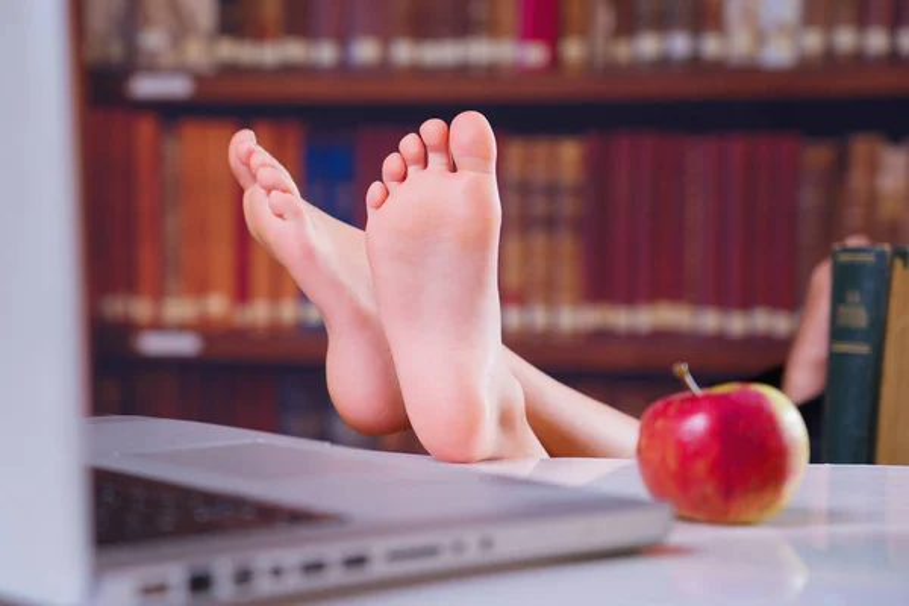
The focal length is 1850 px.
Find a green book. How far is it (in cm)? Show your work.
Pixel: (855, 352)
Edge pixels: (847, 462), (864, 247)
Size in the image = √((864 − 847)² + (462 − 247)²) = 216 px
True size ≈ 18.5 cm
Distance from the camera = focal length × true size ÷ size in the image = 1850 × 18.5 ÷ 216 = 158.4 cm
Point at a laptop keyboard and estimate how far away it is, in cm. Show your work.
Pixel: (181, 511)
Edge pixels: (96, 505), (335, 520)
Size in the image = √((335 − 96)² + (520 − 505)²) = 239 px
True size ≈ 12.3 cm
Distance from the camera = focal length × true size ÷ size in the image = 1850 × 12.3 ÷ 239 = 95.2 cm
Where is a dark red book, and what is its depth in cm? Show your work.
Pixel: (620, 232)
Edge pixels: (620, 331), (621, 132)
Size in the image = √((621 − 620)² + (331 − 132)²) = 199 px
True size ≈ 24.5 cm
Distance from the camera = focal length × true size ÷ size in the image = 1850 × 24.5 ÷ 199 = 227.8 cm
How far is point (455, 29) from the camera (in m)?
2.279
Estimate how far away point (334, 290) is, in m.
1.455
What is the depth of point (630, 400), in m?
2.386
